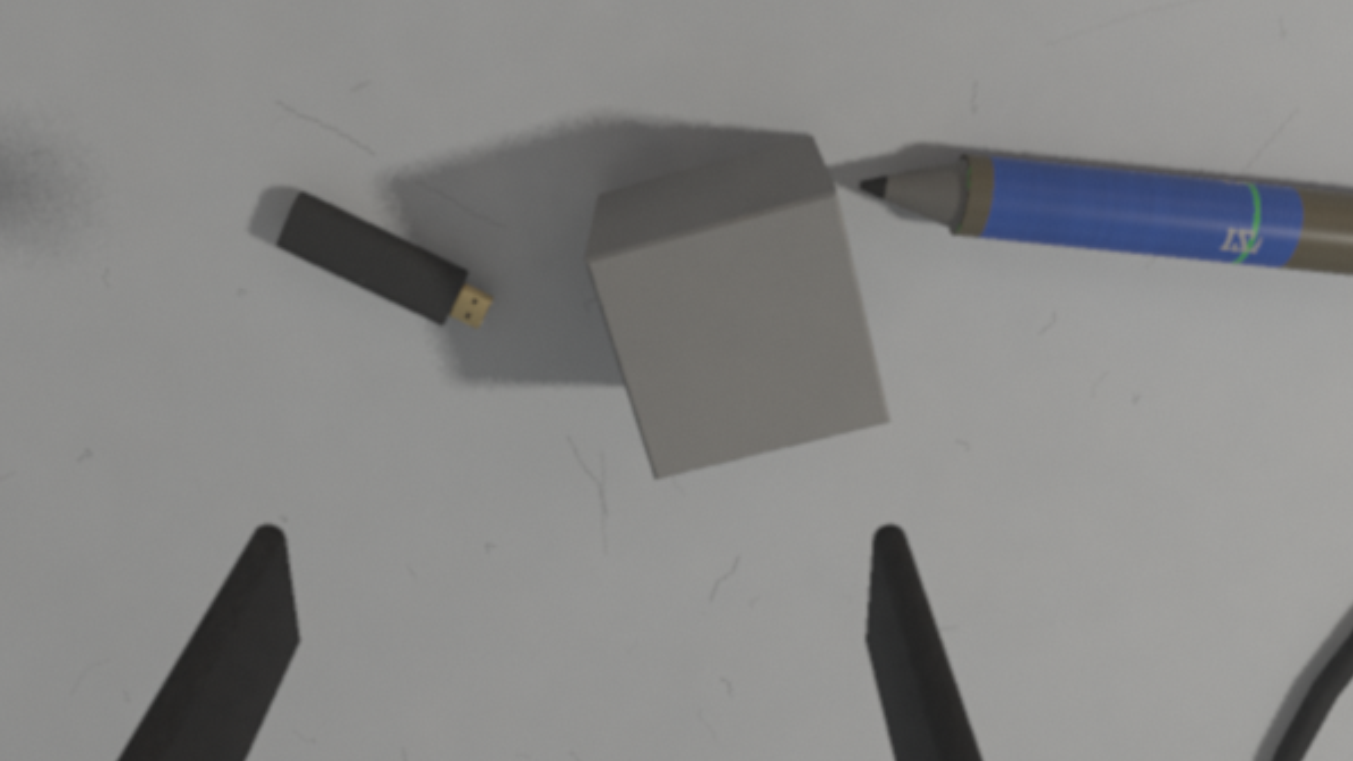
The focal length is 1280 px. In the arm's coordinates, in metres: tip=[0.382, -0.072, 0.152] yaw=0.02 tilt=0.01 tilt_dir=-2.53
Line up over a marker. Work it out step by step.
Marker: pixel (1186, 216)
Where the gripper would land: (617, 304)
Offset right in the picture ~ 0.110 m
Offset up in the picture ~ 0.007 m
Picture right, in the arm's axes = (cos(yaw), sin(yaw)) = (cos(0.02), sin(0.02)) = (1.000, 0.020)
Picture up, in the arm's axes = (-sin(yaw), cos(yaw)) = (-0.020, 1.000)
Move = offset right * picture right + offset up * picture up = 0.110 * (1.000, 0.020) + 0.007 * (-0.020, 1.000) = (0.110, 0.009) m
Goal = tip + move = (0.382, -0.072) + (0.110, 0.009) = (0.492, -0.063) m
Distance to move = sqrt(0.110**2 + 0.009**2) = 0.110 m
Lined up already (within 0.02 m)? 0.110 >= 0.02, so no
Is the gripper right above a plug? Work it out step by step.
Plug: pixel (380, 262)
Where the gripper would land: (617, 304)
Offset right in the picture ~ -0.051 m
Offset up in the picture ~ -0.004 m
Picture right, in the arm's axes = (cos(yaw), sin(yaw)) = (cos(0.02), sin(0.02)) = (1.000, 0.020)
Picture up, in the arm's axes = (-sin(yaw), cos(yaw)) = (-0.020, 1.000)
Move = offset right * picture right + offset up * picture up = -0.051 * (1.000, 0.020) + (-0.004) * (-0.020, 1.000) = (-0.051, -0.005) m
Goal = tip + move = (0.382, -0.072) + (-0.051, -0.005) = (0.331, -0.077) m
Distance to move = sqrt((-0.051)**2 + (-0.005)**2) = 0.051 m
Lined up (within 0.02 m)? 0.051 >= 0.02, so no
